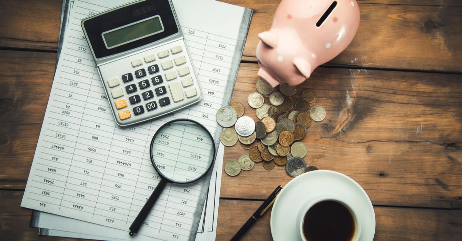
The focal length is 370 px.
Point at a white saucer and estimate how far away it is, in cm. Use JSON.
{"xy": [319, 189], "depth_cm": 43.0}
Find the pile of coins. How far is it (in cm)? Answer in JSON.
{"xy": [270, 129], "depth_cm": 46.0}
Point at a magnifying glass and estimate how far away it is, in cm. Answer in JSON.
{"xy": [177, 158], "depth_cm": 45.2}
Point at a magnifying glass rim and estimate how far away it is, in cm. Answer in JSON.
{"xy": [157, 133], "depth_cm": 45.1}
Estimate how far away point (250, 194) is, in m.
0.459
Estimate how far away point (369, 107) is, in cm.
46.6
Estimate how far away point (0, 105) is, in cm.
46.5
